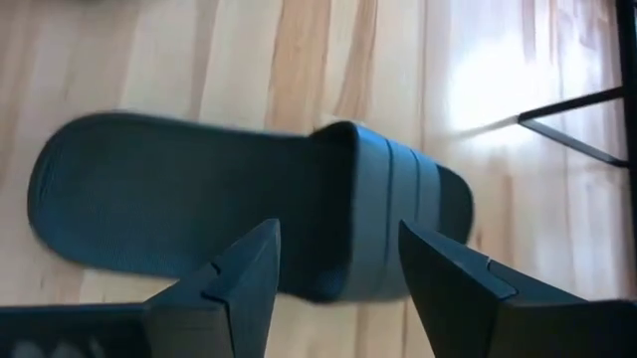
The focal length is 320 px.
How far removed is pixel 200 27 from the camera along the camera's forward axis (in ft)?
0.722

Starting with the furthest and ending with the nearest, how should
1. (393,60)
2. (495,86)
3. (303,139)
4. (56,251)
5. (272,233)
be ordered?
1. (495,86)
2. (393,60)
3. (303,139)
4. (56,251)
5. (272,233)

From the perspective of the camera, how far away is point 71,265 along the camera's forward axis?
175 millimetres

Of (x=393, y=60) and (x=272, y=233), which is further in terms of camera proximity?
(x=393, y=60)

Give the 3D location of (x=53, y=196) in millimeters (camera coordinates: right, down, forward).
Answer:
(-140, 9, 170)

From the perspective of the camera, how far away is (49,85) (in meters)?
0.181

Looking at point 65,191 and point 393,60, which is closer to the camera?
point 65,191

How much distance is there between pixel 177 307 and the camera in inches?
1.52

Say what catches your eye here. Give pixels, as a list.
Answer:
- black open-toe slide sandal (249, 224)

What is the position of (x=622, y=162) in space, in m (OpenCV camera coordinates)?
(0.404, -0.021, 0.427)

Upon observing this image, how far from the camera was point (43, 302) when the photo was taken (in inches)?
6.61

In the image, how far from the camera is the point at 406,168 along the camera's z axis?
20.9cm

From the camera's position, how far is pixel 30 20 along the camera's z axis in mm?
181

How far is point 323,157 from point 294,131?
33 millimetres

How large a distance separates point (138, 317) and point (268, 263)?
5.1 cm

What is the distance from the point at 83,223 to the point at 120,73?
0.091 m

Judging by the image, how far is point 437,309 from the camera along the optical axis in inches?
3.22

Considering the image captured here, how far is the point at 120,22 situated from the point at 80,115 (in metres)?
0.064
